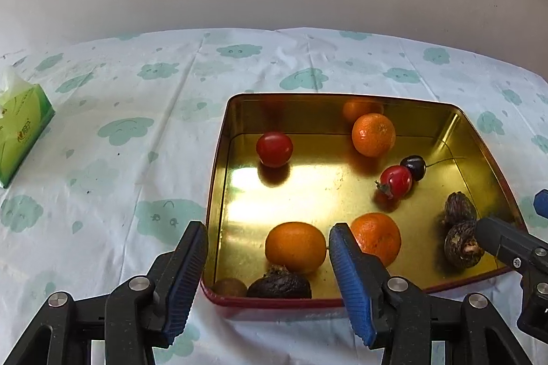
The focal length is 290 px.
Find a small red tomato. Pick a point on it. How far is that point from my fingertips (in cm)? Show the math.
Where the fingertips would meet: pixel (267, 228), depth: about 13.1 cm
Small red tomato: pixel (274, 148), depth: about 24.4 cm
Ahead = object depth - fingertip depth = 24.4 - 13.1 = 11.3 cm
Right of the fingertips: about 0.6 cm
Down from the fingertips: about -3.9 cm
Straight-line distance = sqrt(ahead^2 + right^2 + down^2) = sqrt(11.3^2 + 0.6^2 + (-3.9)^2) = 12.0 cm
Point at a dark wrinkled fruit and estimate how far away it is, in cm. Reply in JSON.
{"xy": [279, 283], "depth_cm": 15.1}
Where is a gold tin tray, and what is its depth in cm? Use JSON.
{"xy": [326, 184], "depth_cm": 24.6}
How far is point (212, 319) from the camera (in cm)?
16.6
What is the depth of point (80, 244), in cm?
19.7
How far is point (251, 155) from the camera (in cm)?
26.9
